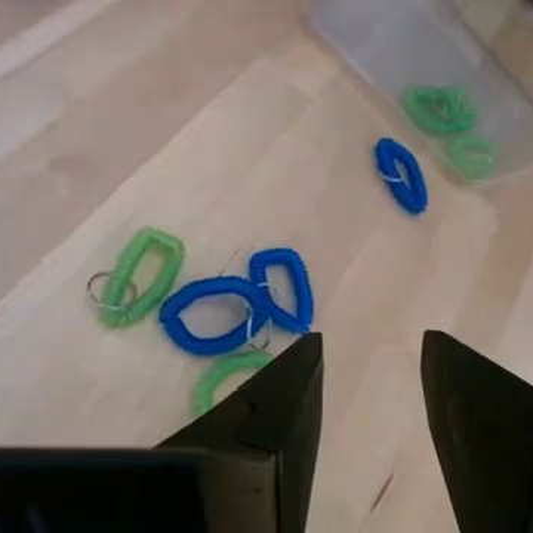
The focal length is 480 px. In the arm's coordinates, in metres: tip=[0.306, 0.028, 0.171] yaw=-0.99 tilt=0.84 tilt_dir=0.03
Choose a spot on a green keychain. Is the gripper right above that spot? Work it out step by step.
Green keychain: pixel (120, 316)
Going straight down, the gripper lands at: (178, 403)
Error right in the picture: about -0.036 m
Error up in the picture: about 0.042 m
Picture right, in the arm's axes = (cos(yaw), sin(yaw)) = (cos(-0.99), sin(-0.99)) = (0.549, -0.836)
Picture up, in the arm's axes = (-sin(yaw), cos(yaw)) = (0.836, 0.549)
Move = error right * picture right + error up * picture up = -0.036 * (0.549, -0.836) + 0.042 * (0.836, 0.549) = (0.015, 0.053) m
New position = tip + move = (0.306, 0.028) + (0.015, 0.053) = (0.321, 0.081) m
Length of the move = sqrt(0.015^2 + 0.053^2) = 0.055 m
Lined up (within 0.02 m)? 0.055 >= 0.02, so no
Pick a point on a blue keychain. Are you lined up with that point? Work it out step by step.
Blue keychain: pixel (406, 185)
Going straight down, the gripper lands at: (178, 403)
Error right in the picture: about 0.154 m
Error up in the picture: about 0.167 m
Picture right, in the arm's axes = (cos(yaw), sin(yaw)) = (cos(-0.99), sin(-0.99)) = (0.549, -0.836)
Picture up, in the arm's axes = (-sin(yaw), cos(yaw)) = (0.836, 0.549)
Move = error right * picture right + error up * picture up = 0.154 * (0.549, -0.836) + 0.167 * (0.836, 0.549) = (0.224, -0.037) m
New position = tip + move = (0.306, 0.028) + (0.224, -0.037) = (0.530, -0.009) m
Length of the move = sqrt(0.224^2 + (-0.037)^2) = 0.227 m
Lined up (within 0.02 m)? 0.227 >= 0.02, so no
